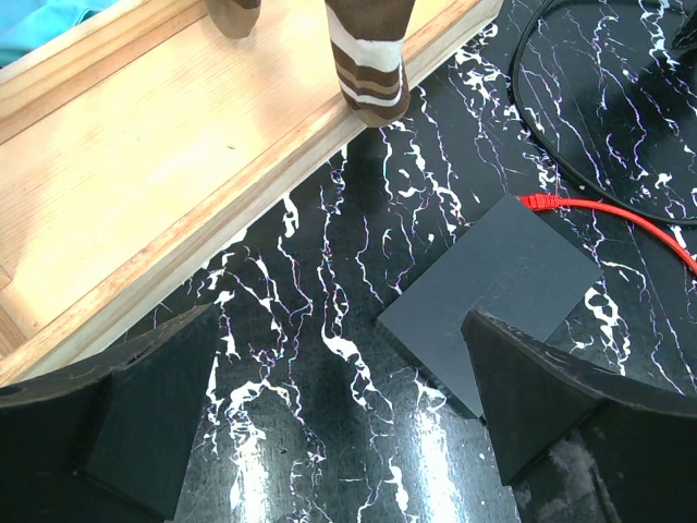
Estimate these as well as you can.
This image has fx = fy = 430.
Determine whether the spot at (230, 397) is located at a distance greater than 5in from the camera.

Yep

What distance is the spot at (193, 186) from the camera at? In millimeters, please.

374mm

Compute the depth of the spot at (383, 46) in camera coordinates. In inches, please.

10.2in

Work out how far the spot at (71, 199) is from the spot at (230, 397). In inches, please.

8.8in

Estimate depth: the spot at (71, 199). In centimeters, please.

36.5cm

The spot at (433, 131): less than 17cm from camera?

Nope

